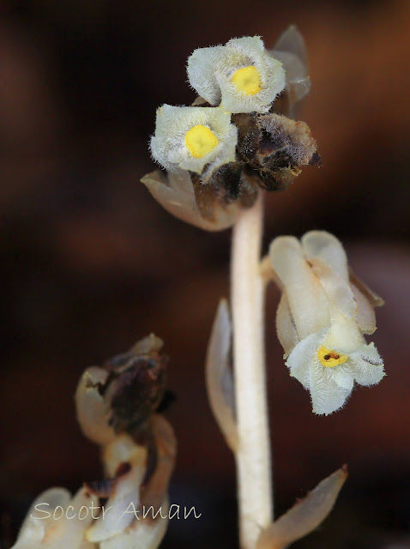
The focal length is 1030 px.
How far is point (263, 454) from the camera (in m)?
0.126
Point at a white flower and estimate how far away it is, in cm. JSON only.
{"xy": [324, 320], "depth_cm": 11.3}
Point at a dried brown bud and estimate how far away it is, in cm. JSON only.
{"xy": [274, 148], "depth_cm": 10.9}
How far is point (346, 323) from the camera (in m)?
0.111
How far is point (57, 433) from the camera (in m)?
0.164
